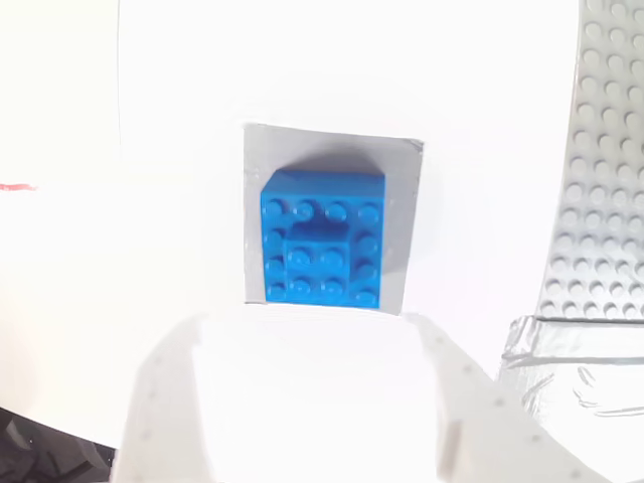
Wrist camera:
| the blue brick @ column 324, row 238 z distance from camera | 5.4 in |
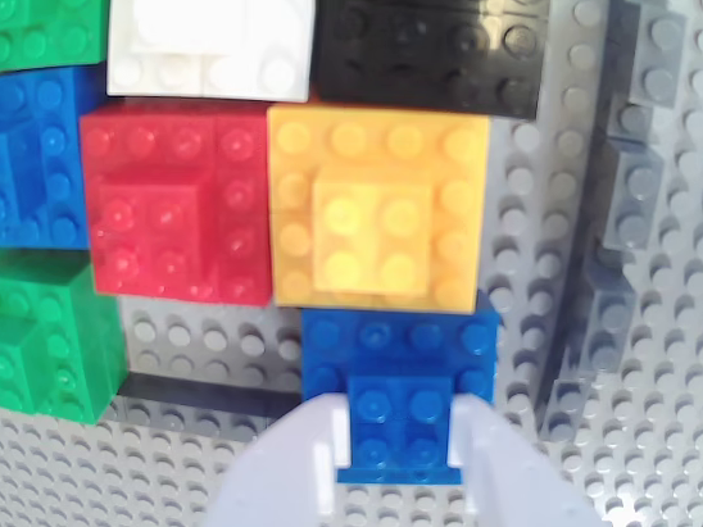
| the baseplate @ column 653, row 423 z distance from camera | 5.8 in |
